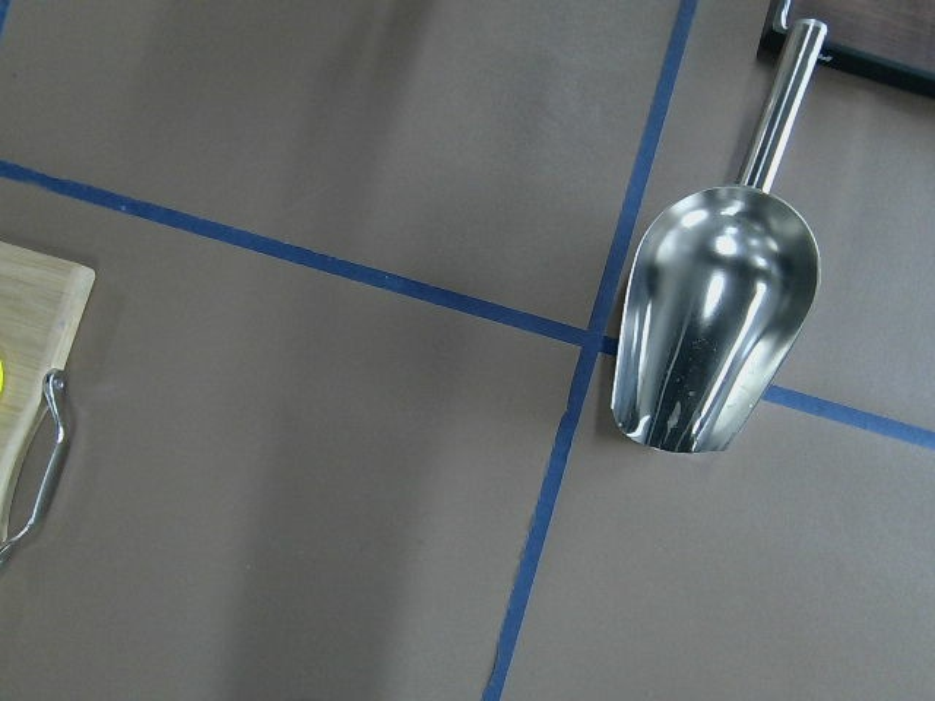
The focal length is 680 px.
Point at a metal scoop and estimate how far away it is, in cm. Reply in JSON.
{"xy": [722, 288], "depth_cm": 35.7}
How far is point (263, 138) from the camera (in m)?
0.404
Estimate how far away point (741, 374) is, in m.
0.360
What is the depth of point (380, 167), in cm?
40.2
